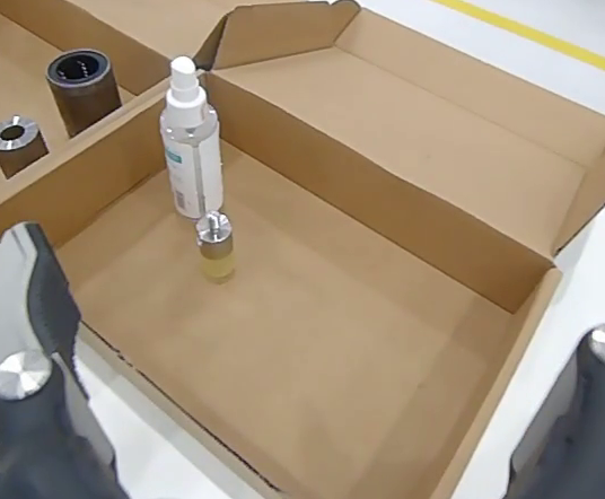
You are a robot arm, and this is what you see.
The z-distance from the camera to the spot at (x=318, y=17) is 55.4 cm.
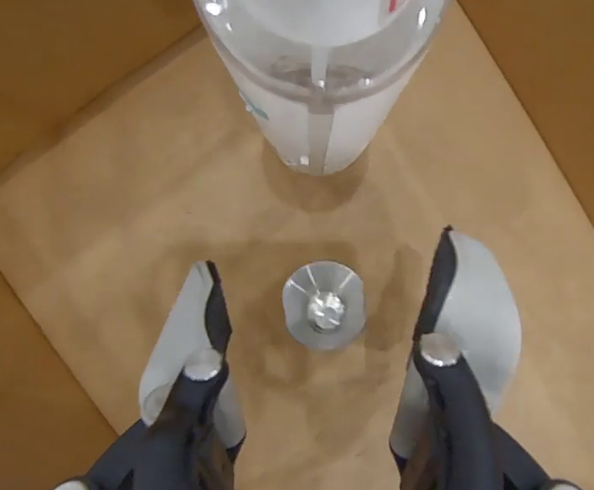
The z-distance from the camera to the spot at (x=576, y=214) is 14.6 cm.
